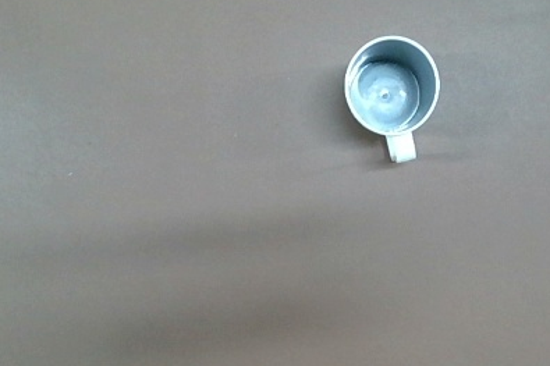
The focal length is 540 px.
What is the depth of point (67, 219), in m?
0.584
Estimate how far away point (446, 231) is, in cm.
58.5
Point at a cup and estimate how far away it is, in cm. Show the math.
Location: (393, 85)
Edges: (374, 130), (409, 40)
Size in pixels = sqrt((409 - 374)^2 + (130 - 40)^2) = 97 px
Physical size: about 9.5 cm
Depth = focal length * physical size / size in pixels = 540 * 9.5 / 97 = 52.9 cm
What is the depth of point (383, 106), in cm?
54.3
